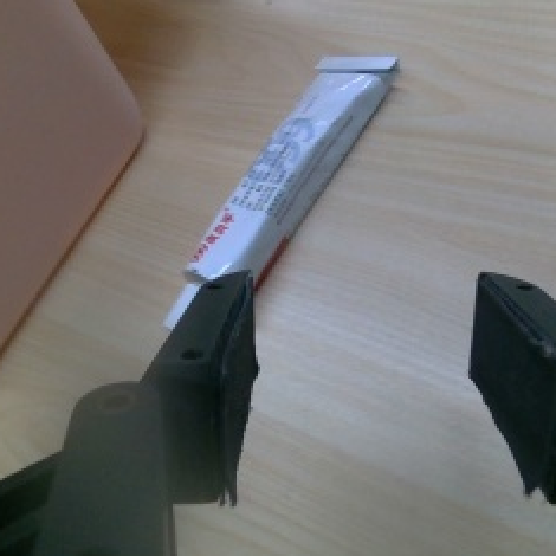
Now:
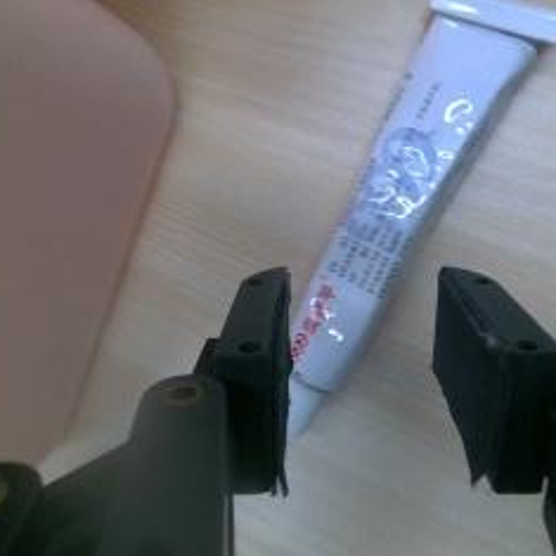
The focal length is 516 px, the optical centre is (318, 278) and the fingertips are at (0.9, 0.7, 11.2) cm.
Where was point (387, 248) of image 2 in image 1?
[275, 182]
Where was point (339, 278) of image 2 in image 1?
[239, 208]
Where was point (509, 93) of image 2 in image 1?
[369, 108]
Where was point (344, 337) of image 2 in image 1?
[238, 245]
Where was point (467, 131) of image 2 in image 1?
[336, 117]
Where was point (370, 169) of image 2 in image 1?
[268, 143]
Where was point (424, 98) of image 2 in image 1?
[308, 103]
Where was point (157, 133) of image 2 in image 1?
[127, 144]
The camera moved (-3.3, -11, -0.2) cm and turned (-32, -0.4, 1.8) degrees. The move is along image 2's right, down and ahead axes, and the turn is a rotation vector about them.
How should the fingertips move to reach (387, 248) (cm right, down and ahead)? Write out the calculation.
Match in image 1: (275, 182)
Lens distortion: small
With the camera's turn undone = (275, 182) rotated by (32, 0.4, -1.8) degrees = (255, -193)
Parallax in y = -193 - 248 = -441 px
Pixels from centre = -193 - 278 = -471 px
Depth = (focal length · move down - pixels from centre · move ahead) / parallax = (516 · (-11) - (-471) · (-0.2)) / (-441) = (-5676 - 94.2) / (-441) = -5770.2 / (-441) = 13.1 cm
Right of the camera = (x - centre x) · depth / focal length = (387 - 318) · 13.1 / 516 = 1.8 cm
Down from the camera = (y - centre y) · depth / focal length = (248 - 278) · 13.1 / 516 = -0.8 cm
From the fingertips = (right, down, depth) - fingertips = (1.8, -0.8, 13.1) - (0.9, 0.7, 11.2) = (0.9, -1.5, 1.9) cm
If I closed now, would that point be between the fingertips? no
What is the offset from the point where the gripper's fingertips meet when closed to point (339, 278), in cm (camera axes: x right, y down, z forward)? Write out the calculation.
Match in image 1: (239, 208)
Lens distortion: small
With the camera's turn undone = (239, 208) rotated by (32, 0.4, -1.8) degrees = (212, -147)
Parallax in y = -147 - 278 = -425 px
Pixels from centre = -147 - 278 = -425 px
Depth = (focal length · move down - pixels from centre · move ahead) / parallax = (516 · (-11) - (-425) · (-0.2)) / (-425) = (-5676 - 85) / (-425) = -5761 / (-425) = 13.6 cm
Right of the camera = (x - centre x) · depth / focal length = (339 - 318) · 13.6 / 516 = 0.6 cm
Down from the camera = (y - centre y) · depth / focal length = (278 - 278) · 13.6 / 516 = 0.0 cm
From the fingertips = (right, down, depth) - fingertips = (0.6, 0.0, 13.6) - (0.9, 0.7, 11.2) = (-0.3, -0.7, 2.4) cm
If I closed now, would that point be between the fingertips? no
